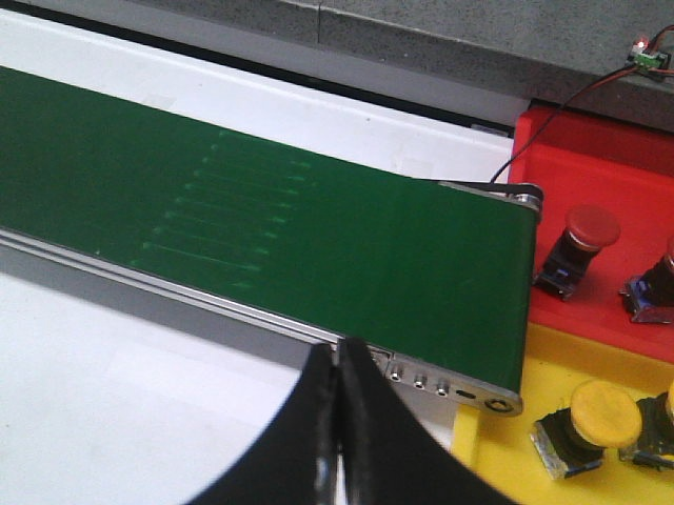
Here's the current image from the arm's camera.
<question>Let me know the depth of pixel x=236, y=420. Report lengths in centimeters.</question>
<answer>Around 35.3 centimeters</answer>
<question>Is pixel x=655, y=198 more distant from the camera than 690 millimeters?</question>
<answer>No</answer>
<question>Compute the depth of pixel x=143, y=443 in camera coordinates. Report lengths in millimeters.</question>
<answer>Around 340 millimeters</answer>
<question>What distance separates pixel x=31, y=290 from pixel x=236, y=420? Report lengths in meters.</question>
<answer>Around 0.194 meters</answer>
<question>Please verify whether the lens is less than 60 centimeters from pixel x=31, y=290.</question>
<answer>Yes</answer>
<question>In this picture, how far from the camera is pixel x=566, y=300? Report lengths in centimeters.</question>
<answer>Around 42.5 centimeters</answer>
